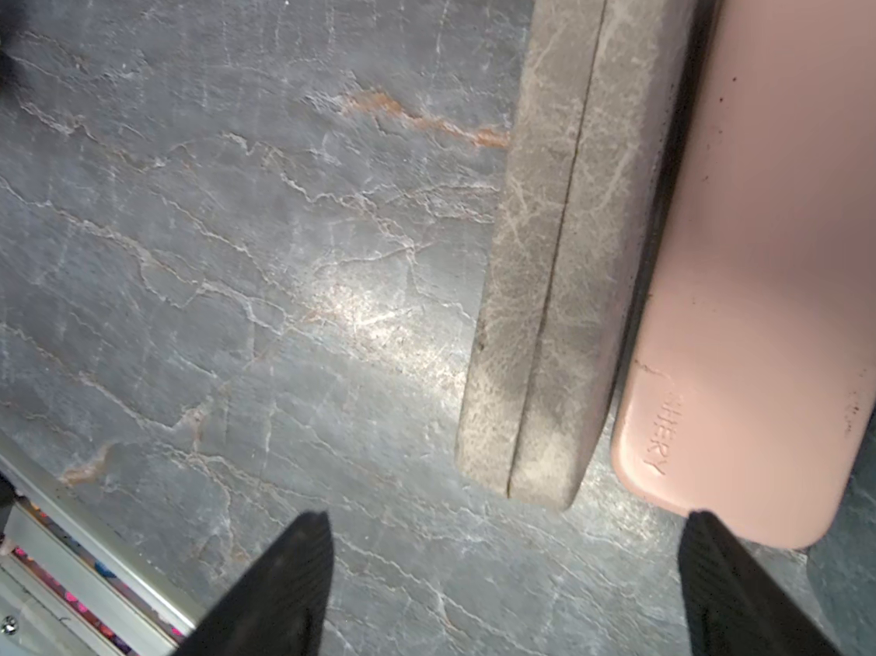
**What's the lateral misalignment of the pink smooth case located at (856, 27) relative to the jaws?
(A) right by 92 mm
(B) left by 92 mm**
A

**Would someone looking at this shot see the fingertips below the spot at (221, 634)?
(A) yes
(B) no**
B

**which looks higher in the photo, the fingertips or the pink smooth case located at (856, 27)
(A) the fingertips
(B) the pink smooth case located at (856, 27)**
B

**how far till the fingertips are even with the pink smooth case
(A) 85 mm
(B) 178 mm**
A

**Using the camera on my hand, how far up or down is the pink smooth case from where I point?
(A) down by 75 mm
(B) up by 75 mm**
B

